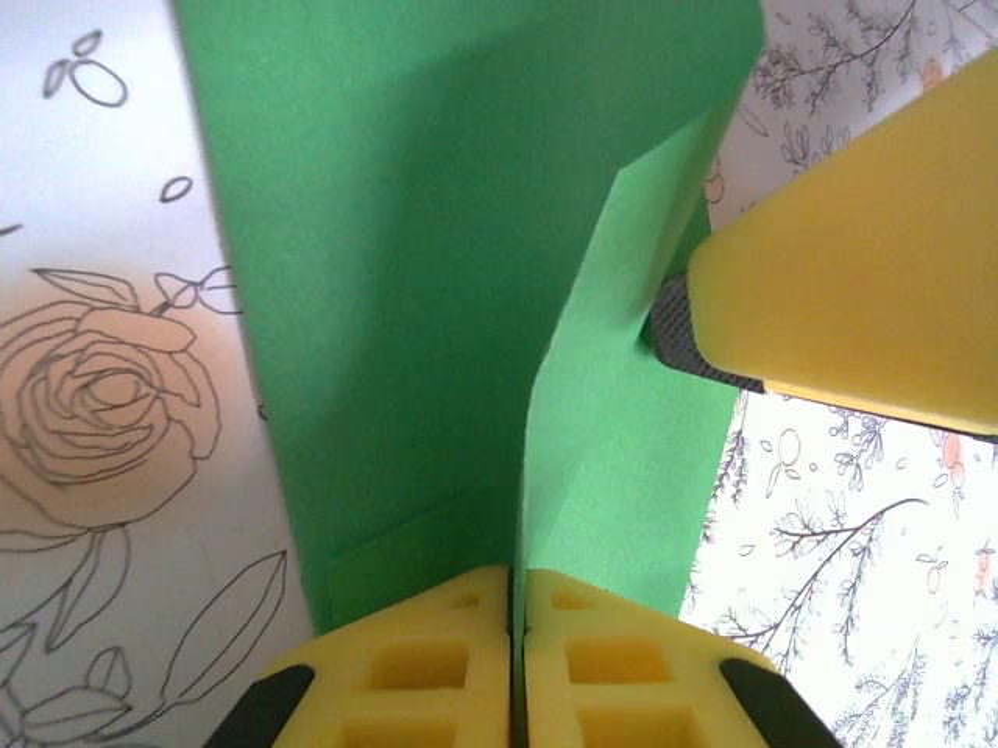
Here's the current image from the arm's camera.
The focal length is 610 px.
### so is the paper at [150, 592] left of the tool tip or what
(Y/N)
Y.

### so is the green sheet at [417, 159] left of the tool tip or what
(Y/N)
Y.

### Along the gripper's forward direction, how far do the fingertips have left to the green sheet at [417, 159] (mm)? Number only.
26

